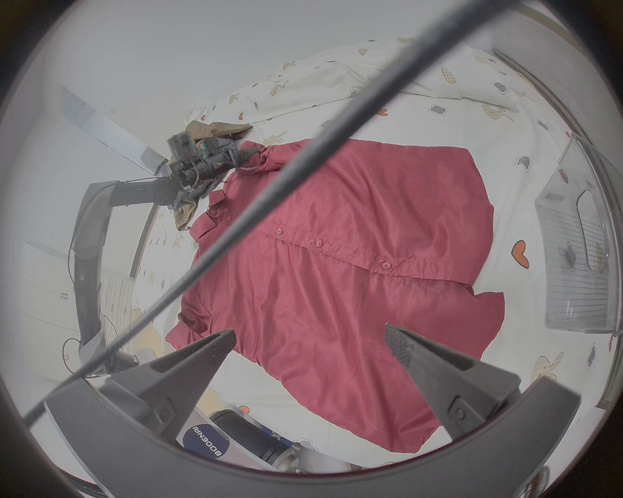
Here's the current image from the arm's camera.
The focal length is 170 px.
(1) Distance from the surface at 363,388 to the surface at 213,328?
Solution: 11.5 inches
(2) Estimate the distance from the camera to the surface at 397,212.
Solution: 9.0 inches
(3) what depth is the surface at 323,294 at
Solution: 9.7 inches
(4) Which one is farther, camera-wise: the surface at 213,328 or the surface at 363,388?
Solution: The surface at 213,328
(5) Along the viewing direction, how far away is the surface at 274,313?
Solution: 10.6 inches
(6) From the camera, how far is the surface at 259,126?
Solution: 22.0 inches
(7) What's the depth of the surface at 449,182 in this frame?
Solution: 8.1 inches
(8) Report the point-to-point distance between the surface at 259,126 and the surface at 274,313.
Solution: 26.4 inches
